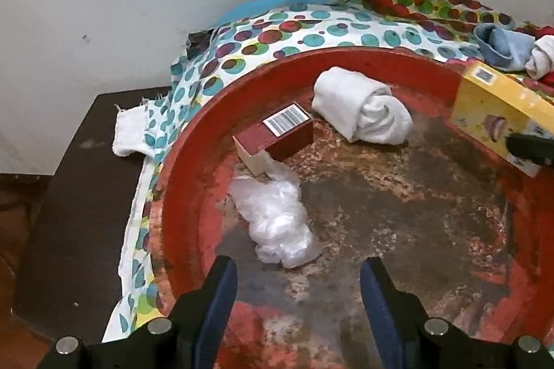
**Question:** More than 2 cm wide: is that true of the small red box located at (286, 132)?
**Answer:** yes

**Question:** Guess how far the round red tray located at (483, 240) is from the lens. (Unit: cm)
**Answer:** about 22.2 cm

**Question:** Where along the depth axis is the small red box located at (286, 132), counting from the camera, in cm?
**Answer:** about 25.9 cm

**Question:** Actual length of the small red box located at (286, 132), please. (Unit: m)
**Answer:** about 0.067 m

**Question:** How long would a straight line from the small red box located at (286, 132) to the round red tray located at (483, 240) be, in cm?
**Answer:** about 18.1 cm

